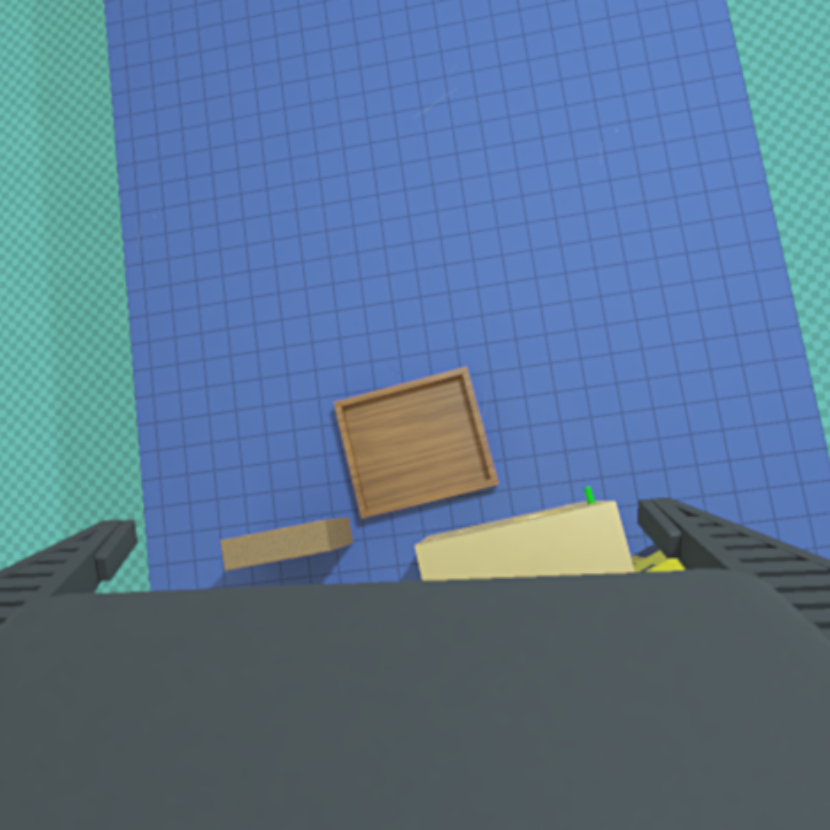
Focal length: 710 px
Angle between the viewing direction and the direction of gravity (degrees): 8
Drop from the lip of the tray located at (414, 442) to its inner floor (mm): 11
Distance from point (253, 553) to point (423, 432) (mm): 158
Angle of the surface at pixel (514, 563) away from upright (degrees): 90
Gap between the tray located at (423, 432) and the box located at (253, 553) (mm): 11
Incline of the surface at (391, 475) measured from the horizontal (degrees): 0
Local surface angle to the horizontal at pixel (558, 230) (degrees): 0
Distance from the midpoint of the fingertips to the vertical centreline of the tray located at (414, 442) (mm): 54
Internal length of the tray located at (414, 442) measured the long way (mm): 94
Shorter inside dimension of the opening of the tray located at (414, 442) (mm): 80
